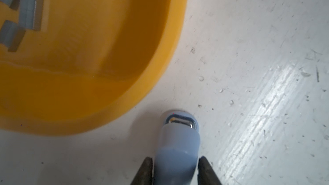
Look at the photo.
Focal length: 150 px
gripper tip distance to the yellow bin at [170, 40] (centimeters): 8
